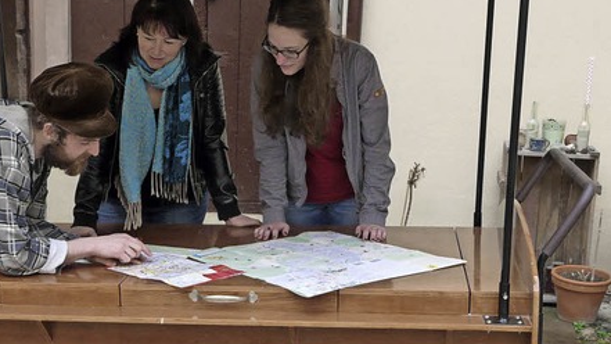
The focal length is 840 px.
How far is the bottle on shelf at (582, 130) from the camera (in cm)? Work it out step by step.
Edge pixels: (586, 103), (581, 152)
True size ≈ 27.7 cm
Size in pixels = √((586 - 581)² + (152 - 103)²) = 49 px
Depth = focal length · true size / size in pixels = 840 · 27.7 / 49 = 474.9 cm
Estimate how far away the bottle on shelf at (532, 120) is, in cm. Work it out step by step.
Edge pixels: (532, 101), (532, 138)
True size ≈ 21.5 cm
Size in pixels = 138 - 101 = 37 px
Depth = focal length · true size / size in pixels = 840 · 21.5 / 37 = 488.1 cm
